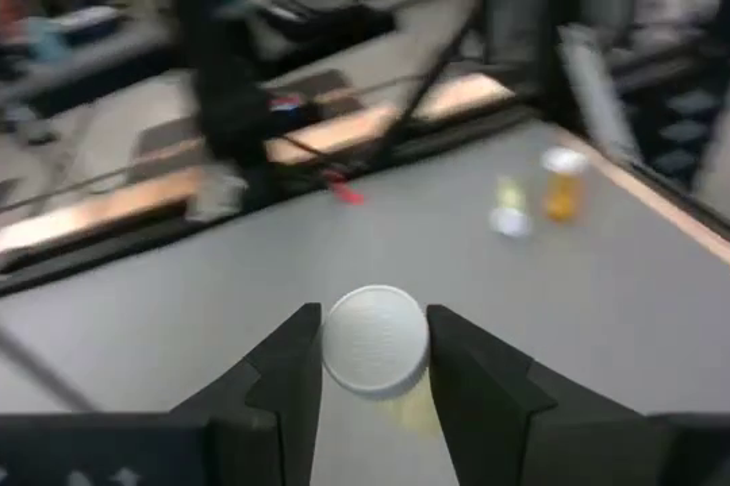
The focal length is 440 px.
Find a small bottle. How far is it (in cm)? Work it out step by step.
Location: (564, 161)
Opposite edges: (565, 149), (565, 220)
Size in pixels = 220 - 149 = 71 px
True size ~ 6.5 cm
Depth = focal length * true size / size in pixels = 440 * 6.5 / 71 = 40.3 cm
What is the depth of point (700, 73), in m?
0.51
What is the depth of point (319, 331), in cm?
9.1
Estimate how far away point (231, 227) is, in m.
0.50
